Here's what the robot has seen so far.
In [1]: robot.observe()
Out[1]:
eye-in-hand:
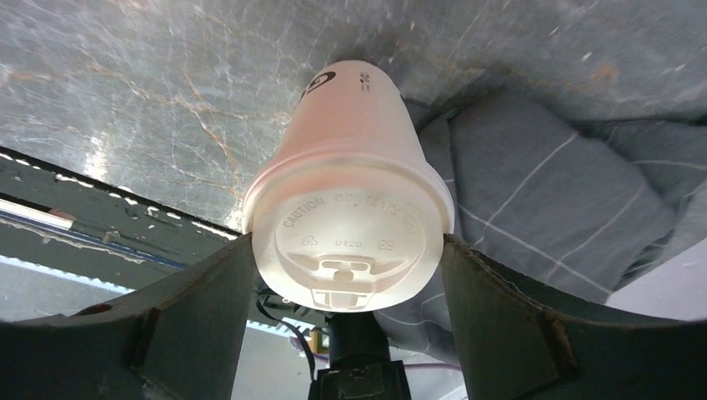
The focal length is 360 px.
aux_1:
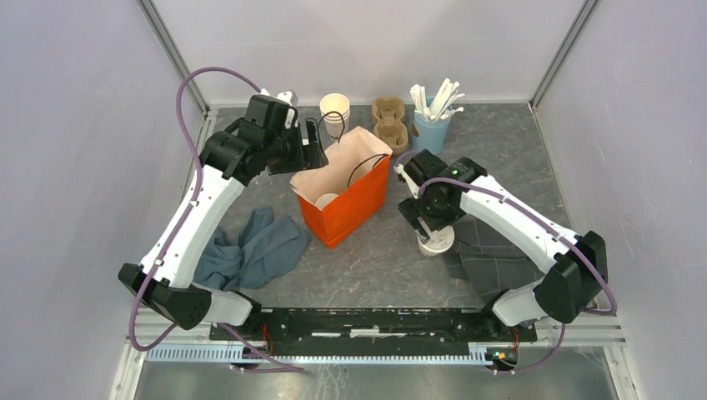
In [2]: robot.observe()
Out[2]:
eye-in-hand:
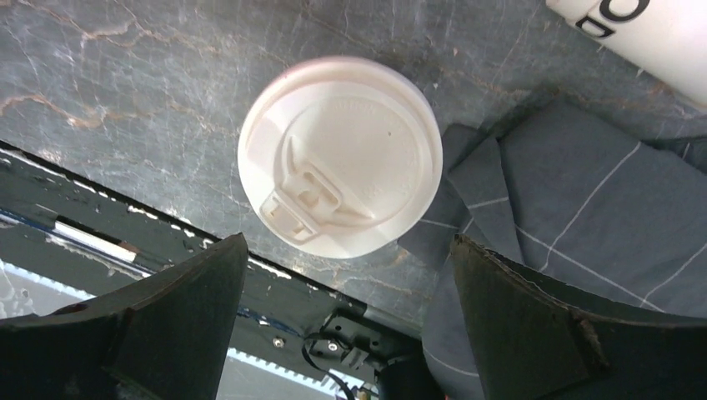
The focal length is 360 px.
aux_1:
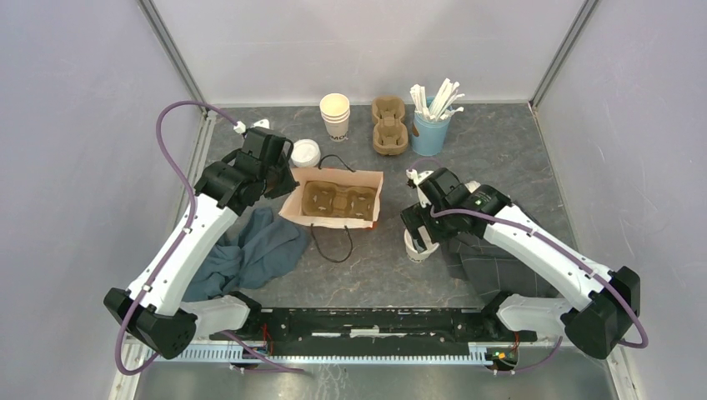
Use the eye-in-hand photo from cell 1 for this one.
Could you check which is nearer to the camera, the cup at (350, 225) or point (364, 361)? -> The cup at (350, 225).
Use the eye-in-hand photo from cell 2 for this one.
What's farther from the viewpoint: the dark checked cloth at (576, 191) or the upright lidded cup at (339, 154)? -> The dark checked cloth.
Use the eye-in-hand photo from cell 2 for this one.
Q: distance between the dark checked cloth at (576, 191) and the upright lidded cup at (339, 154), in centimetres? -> Approximately 17.2 cm.
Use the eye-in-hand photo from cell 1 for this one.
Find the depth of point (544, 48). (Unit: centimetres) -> Approximately 23.7 cm.
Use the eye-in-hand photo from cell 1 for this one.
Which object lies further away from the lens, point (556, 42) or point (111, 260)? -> Point (111, 260).
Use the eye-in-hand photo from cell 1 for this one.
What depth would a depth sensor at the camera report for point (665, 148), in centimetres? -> Approximately 28.7 cm.
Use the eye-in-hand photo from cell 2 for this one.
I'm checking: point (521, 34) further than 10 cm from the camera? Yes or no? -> Yes.
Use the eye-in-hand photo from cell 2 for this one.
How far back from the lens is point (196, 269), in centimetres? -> Approximately 10.3 cm.
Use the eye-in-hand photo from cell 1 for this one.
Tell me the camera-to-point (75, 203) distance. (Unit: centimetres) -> Approximately 29.0 cm.
